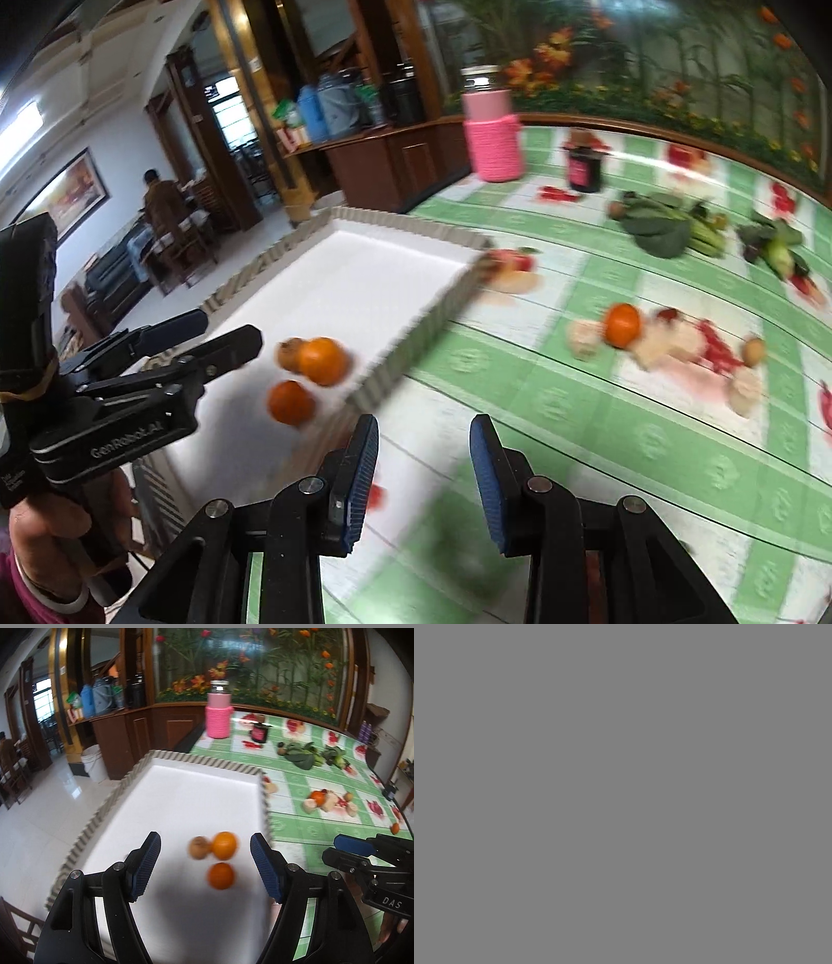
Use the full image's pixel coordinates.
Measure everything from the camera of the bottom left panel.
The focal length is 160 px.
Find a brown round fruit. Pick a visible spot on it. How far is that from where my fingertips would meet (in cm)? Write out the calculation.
Where the fingertips would meet: pixel (204, 838), depth ≈ 13.1 cm
Brown round fruit: pixel (198, 847), depth ≈ 17.4 cm
Forward = object depth − fingertip depth = 17.4 − 13.1 = 4.3 cm
Right of the fingertips ≈ -0.7 cm
Down from the fingertips ≈ 2.2 cm
Total distance = √(forward² + right² + down²) = √(4.3² + (-0.7)² + 2.2²) = 4.9 cm
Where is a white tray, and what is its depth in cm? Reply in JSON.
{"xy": [186, 788], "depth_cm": 28.1}
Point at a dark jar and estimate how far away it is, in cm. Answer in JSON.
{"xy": [259, 732], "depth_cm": 45.6}
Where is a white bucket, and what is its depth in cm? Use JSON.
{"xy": [93, 762], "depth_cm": 139.5}
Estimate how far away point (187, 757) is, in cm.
30.5
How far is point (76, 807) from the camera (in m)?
1.247
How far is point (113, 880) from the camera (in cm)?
6.1
